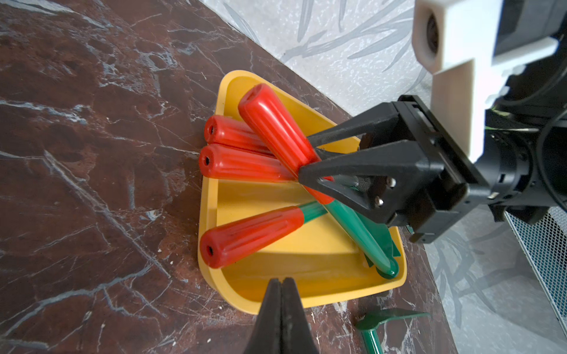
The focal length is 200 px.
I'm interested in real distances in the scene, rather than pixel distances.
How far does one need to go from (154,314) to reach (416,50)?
261 mm

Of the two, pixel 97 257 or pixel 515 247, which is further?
pixel 515 247

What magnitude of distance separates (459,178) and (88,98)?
311mm

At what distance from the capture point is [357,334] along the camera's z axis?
0.31 metres

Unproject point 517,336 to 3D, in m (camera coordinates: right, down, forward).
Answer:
(0.600, 0.382, 0.505)

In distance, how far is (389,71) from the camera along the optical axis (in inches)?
21.40

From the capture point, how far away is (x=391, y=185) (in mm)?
133

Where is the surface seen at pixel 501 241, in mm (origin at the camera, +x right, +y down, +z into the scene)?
(621, 174, 561)

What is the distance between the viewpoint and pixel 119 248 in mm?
169

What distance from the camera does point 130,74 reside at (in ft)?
0.74

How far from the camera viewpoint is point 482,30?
8.4 centimetres

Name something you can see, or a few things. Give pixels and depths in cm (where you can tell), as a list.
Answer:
- marble table [76,152]: 17.3 cm
- small hoe [269,123]: 12.6 cm
- storage box [337,291]

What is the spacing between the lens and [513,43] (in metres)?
0.09

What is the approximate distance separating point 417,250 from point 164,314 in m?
0.65

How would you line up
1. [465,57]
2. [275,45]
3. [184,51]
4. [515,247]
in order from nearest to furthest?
[465,57]
[184,51]
[275,45]
[515,247]

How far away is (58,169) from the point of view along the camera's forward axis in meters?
0.16

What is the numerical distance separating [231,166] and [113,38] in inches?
8.78

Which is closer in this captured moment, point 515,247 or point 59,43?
point 59,43
